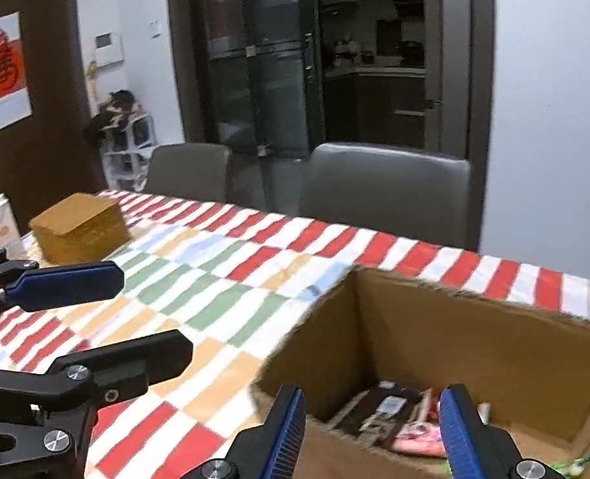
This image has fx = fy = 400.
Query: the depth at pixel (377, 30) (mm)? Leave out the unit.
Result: 3427
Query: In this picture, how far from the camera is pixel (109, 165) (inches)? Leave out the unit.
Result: 89.5
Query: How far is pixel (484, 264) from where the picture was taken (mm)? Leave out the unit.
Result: 554
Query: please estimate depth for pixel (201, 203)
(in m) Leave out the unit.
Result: 0.923
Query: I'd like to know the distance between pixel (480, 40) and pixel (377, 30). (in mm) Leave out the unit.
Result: 2772
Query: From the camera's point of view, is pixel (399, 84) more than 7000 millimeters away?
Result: Nope
